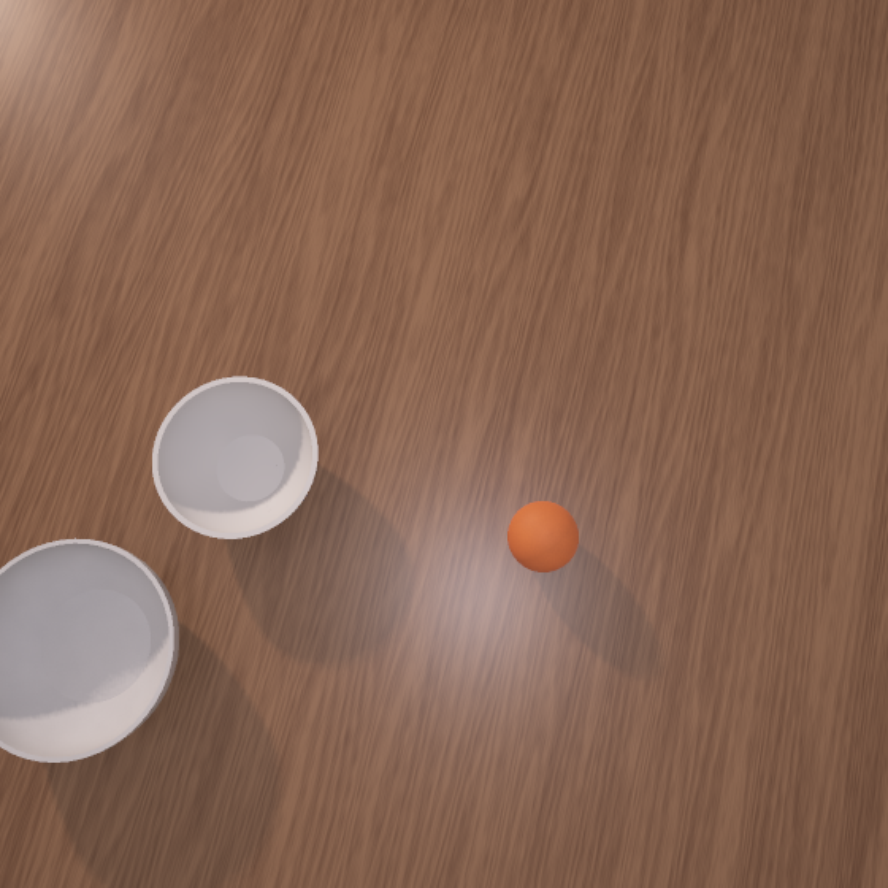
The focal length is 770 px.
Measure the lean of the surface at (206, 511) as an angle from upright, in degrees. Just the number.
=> 36
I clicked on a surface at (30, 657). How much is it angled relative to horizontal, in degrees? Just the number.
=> 33
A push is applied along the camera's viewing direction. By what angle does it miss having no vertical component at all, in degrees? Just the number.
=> 77
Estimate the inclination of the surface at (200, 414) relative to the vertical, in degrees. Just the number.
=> 31
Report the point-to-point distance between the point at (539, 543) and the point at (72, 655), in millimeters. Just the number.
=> 270
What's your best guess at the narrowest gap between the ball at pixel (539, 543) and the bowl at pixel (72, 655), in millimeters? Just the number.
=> 184
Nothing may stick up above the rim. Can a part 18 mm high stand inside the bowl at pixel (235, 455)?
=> Yes
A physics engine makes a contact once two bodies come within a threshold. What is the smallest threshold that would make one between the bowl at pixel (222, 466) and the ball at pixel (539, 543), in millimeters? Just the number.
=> 112
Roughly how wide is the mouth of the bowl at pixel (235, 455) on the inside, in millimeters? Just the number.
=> 86
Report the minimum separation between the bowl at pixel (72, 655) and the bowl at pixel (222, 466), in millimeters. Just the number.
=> 29
